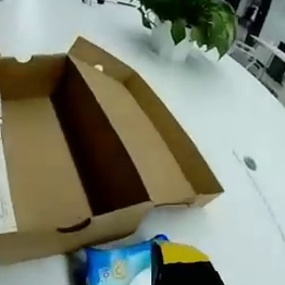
Quick one: the box seen at x=86, y=138 nearer the lens than the plant seen at x=187, y=2? Write 1 for yes and 0 for no.
=> 1
Okay, how far behind pixel x=234, y=219 does pixel x=139, y=72 sit? Report lengths in centimetres.
=> 23.5
How far from the camera would you say pixel x=76, y=172 is? Report lengths in centimetres.
=> 30.2
From this vantage point, how far off is pixel x=86, y=211? Report lengths in centimetres.
=> 26.7
how far is it pixel x=113, y=171 to pixel x=86, y=211
Report lengths in centimetres.
=> 6.3
Say the depth of pixel x=113, y=171. Report lengths in centimetres.
=> 25.9
Depth reading at pixel x=248, y=161? Report lengths in centimetres.
=> 47.5
I want to know how far pixel x=170, y=208 is from the plant seen at x=187, y=2. Report lengths in centimetres.
=> 53.0
